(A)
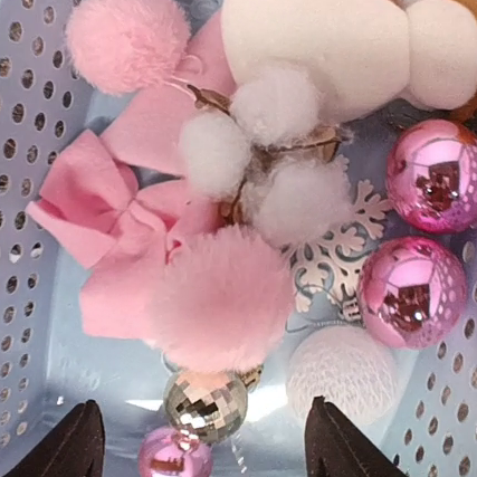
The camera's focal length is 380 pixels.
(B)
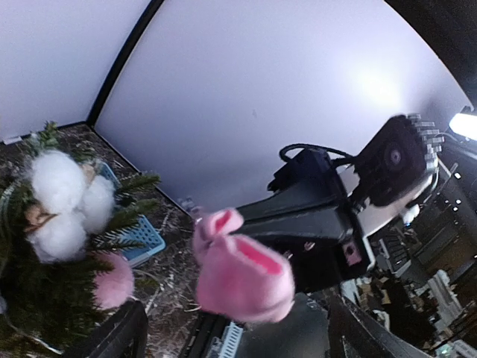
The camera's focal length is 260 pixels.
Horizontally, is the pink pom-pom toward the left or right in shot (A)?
Left.
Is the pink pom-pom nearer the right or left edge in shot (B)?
Left.
